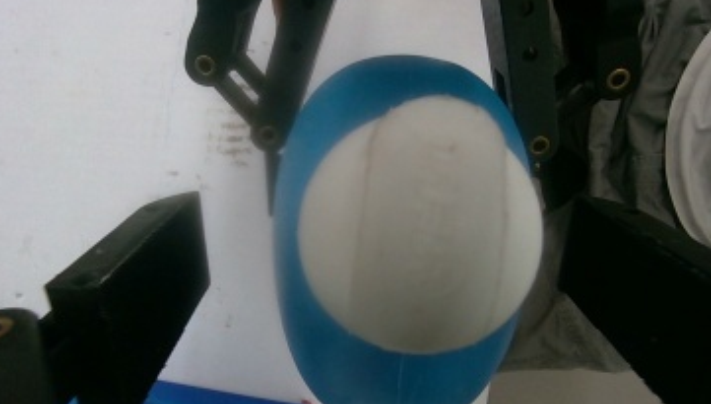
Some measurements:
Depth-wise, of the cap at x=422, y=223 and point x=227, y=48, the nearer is the cap at x=422, y=223.
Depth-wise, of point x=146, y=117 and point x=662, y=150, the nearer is point x=146, y=117.
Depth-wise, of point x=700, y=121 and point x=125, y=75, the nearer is point x=125, y=75.
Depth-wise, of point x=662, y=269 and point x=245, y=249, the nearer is point x=662, y=269.
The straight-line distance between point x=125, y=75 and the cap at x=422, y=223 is 40.2 centimeters.
